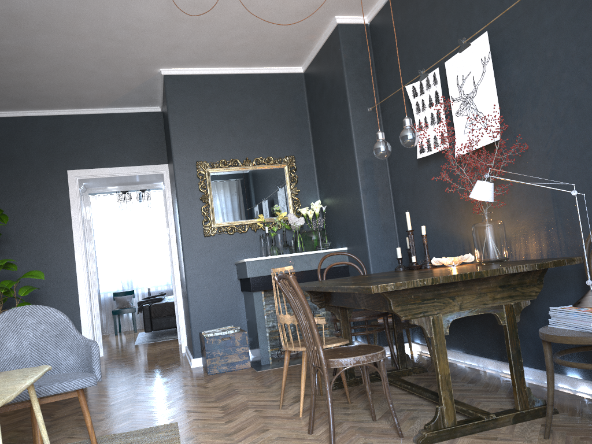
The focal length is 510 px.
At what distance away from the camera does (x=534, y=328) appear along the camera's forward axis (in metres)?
2.98

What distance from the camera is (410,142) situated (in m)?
2.86

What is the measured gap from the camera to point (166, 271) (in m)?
10.5

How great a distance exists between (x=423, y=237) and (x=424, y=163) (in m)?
0.73

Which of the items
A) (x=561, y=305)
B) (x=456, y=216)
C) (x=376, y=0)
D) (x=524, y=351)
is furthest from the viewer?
(x=376, y=0)

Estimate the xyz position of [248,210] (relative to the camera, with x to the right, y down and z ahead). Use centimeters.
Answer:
(-49, -20, 529)

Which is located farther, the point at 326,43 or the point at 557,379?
the point at 326,43

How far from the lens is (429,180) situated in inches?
155

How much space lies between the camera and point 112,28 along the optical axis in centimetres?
427

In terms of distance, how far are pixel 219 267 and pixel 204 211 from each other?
0.58 metres

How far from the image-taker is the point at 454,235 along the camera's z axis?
367 centimetres

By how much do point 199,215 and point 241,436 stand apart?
9.43 feet

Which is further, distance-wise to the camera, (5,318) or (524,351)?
(524,351)

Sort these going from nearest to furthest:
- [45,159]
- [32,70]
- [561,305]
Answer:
[561,305] < [32,70] < [45,159]

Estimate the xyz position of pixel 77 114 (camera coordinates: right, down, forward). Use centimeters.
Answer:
(-258, -136, 605)

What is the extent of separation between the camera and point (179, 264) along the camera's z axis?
594 cm

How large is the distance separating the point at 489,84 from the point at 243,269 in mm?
2705

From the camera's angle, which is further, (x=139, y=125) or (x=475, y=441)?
(x=139, y=125)

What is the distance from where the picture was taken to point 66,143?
19.6 ft

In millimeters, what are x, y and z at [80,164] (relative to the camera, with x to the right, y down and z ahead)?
(-2529, -770, 6003)

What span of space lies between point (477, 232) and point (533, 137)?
61 cm

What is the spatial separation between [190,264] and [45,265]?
191 cm

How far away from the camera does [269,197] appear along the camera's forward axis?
5361 mm
